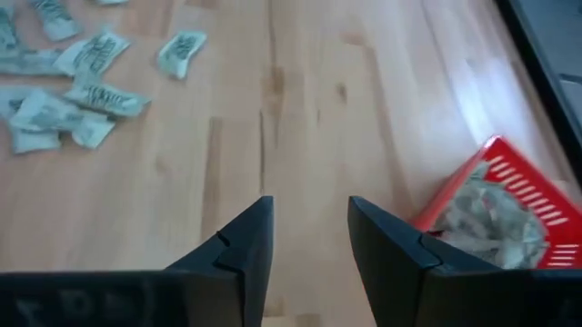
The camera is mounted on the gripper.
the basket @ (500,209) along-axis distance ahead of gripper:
0.113 m.
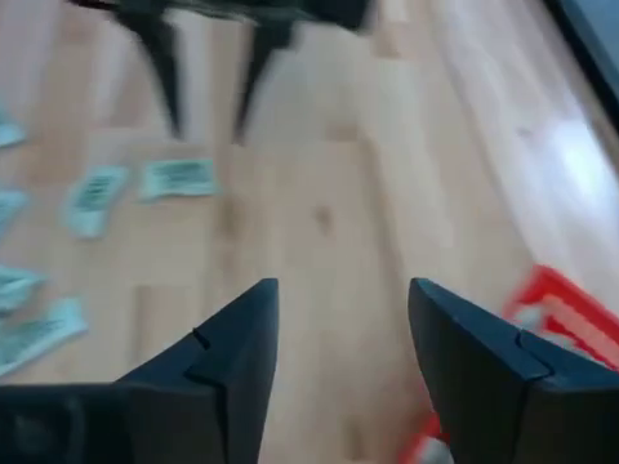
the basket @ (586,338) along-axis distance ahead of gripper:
0.108 m.
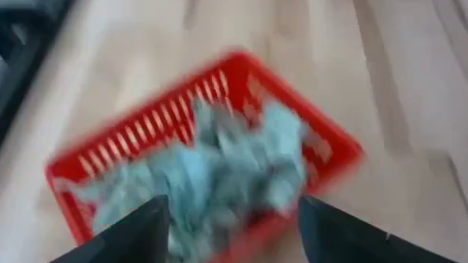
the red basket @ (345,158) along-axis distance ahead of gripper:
0.059 m.
